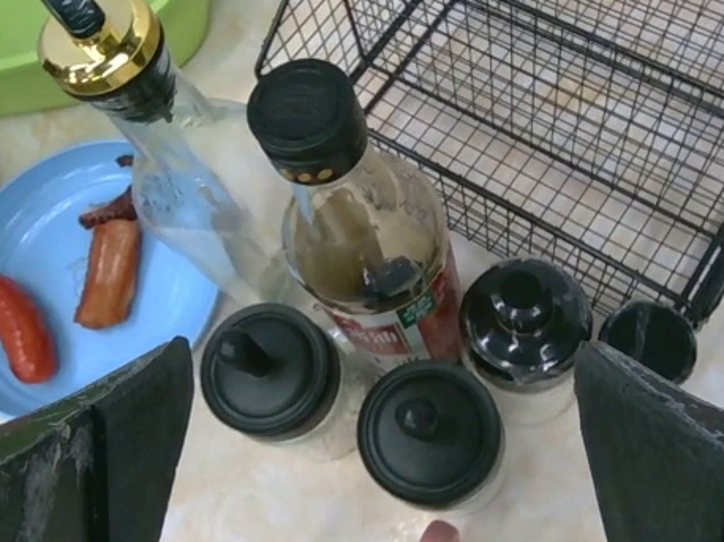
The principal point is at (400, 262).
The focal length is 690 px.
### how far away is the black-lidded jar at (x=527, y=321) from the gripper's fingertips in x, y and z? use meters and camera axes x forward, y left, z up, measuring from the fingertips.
(0.132, -0.056, -0.004)

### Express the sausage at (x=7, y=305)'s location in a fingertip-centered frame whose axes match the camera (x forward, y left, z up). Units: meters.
(0.289, 0.250, -0.008)

